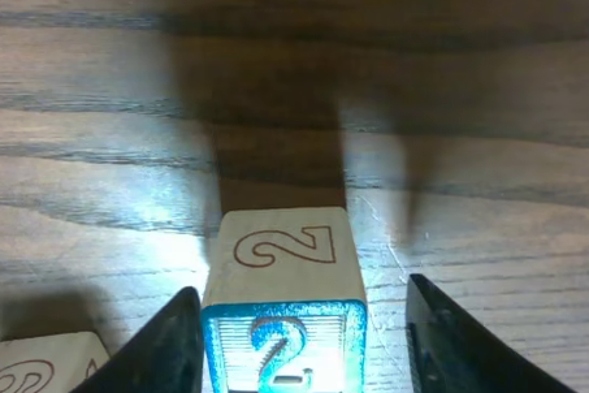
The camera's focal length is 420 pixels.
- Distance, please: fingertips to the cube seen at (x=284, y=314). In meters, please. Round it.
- About 0.02 m from the cube seen at (x=284, y=314).
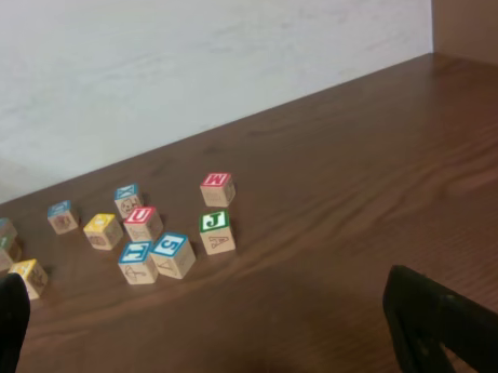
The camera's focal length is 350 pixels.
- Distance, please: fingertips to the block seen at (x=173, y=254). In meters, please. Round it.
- About 0.24 m from the block seen at (x=173, y=254).
